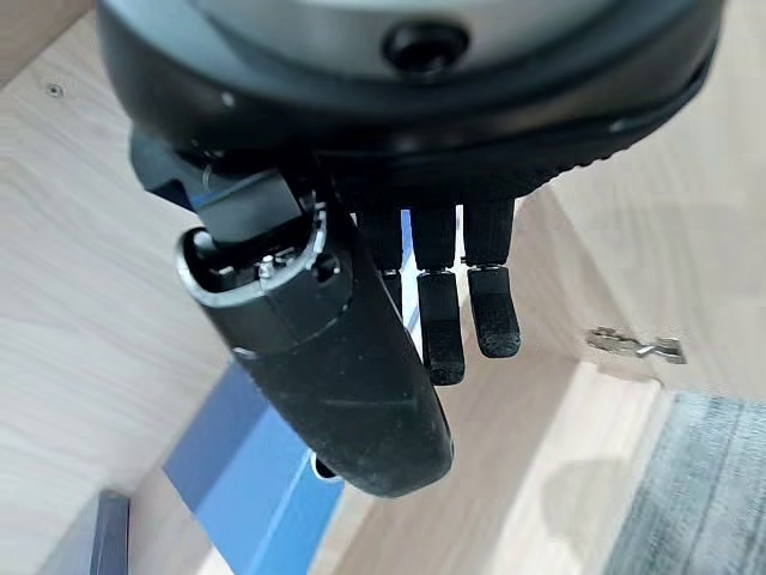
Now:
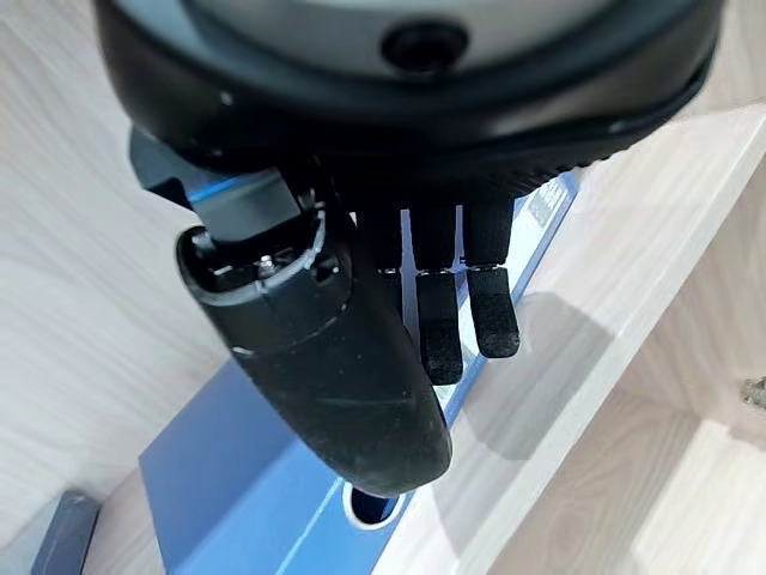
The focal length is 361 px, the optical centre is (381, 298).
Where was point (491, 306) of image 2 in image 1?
on the gripper
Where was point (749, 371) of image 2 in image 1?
[587, 324]
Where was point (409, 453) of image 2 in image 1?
on the gripper
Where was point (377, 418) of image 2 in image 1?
on the gripper
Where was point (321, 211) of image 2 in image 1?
on the gripper
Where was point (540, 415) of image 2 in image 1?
hidden
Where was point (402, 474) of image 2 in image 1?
on the gripper
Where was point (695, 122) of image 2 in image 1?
hidden
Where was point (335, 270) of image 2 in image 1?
on the gripper
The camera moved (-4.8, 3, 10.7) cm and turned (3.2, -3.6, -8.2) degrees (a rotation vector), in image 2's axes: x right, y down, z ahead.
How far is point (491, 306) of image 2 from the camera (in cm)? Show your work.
Match in image 1: it moves with the camera, so can't triangulate
Depth: about 13.1 cm
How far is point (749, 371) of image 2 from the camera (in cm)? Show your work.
Match in image 1: (587, 324)
Lens distortion: small
Without the rotation = (587, 324) rotated by (-3.2, 3.6, 8.2) degrees = (612, 378)
Disparity in x = 612 - 749 = -137 px
Pixels from centre = 612 - 381 = 231 px
Depth = (focal length * move right - pixels from centre * move ahead) / disparity = (361 * (-4.8) - 231 * 10.7) / (-137) = (-1732.8 - 2471.7) / (-137) = -4204.5 / (-137) = 30.7 cm
